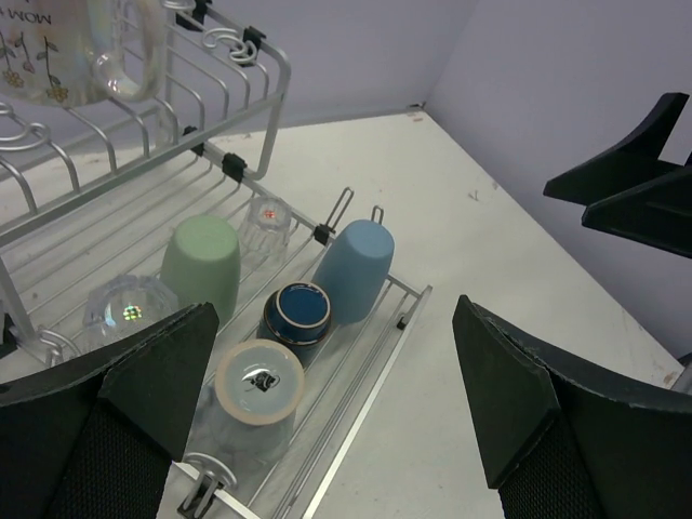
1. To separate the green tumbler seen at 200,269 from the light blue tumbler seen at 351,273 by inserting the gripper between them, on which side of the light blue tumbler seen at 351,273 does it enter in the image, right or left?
Left
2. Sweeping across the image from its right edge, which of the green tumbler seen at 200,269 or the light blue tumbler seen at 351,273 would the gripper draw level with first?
The light blue tumbler
